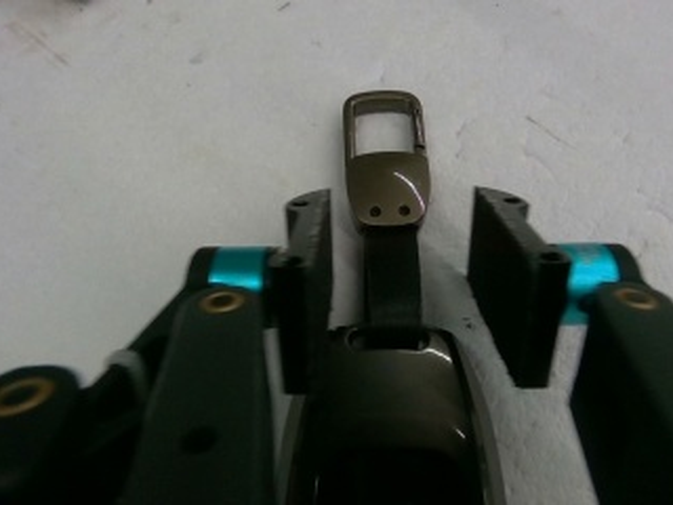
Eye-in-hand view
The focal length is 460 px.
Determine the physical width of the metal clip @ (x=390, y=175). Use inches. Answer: Somewhere near 0.8 in.
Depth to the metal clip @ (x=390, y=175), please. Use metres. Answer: Somewhere near 0.107 m.
